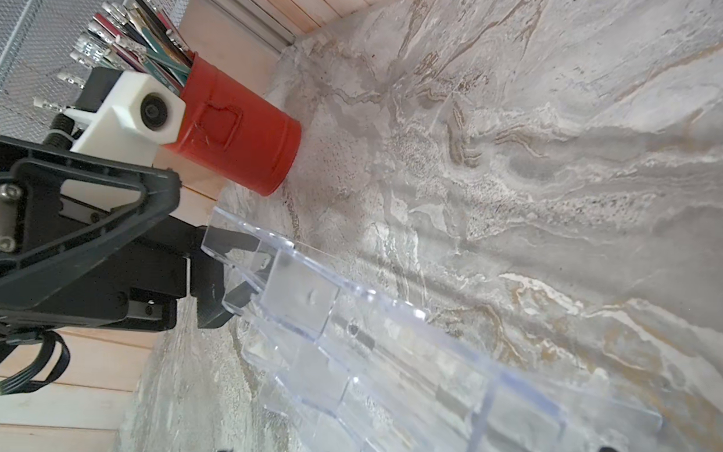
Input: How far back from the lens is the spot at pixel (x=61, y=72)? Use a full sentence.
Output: Measured from the camera, the spot at pixel (x=61, y=72) is 19.6 inches away.
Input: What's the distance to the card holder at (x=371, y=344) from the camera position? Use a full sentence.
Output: Measured from the camera, the card holder at (x=371, y=344) is 9.3 inches away.
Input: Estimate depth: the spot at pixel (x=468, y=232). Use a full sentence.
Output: The z-distance from the camera to the spot at pixel (x=468, y=232) is 8.2 inches.
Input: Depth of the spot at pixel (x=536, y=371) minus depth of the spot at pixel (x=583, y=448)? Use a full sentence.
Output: In this image, the spot at pixel (x=536, y=371) is behind the spot at pixel (x=583, y=448) by roughly 1.0 inches.
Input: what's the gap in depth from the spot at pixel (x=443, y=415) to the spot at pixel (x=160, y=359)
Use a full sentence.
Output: The additional distance from the camera to the spot at pixel (x=160, y=359), beyond the spot at pixel (x=443, y=415), is 15.0 inches.
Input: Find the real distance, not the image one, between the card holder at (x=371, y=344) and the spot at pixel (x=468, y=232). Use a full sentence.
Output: Going straight from the card holder at (x=371, y=344) to the spot at pixel (x=468, y=232) covers 3.4 inches.
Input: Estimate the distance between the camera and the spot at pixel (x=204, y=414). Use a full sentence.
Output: Looking through the camera, the spot at pixel (x=204, y=414) is about 15.4 inches away.
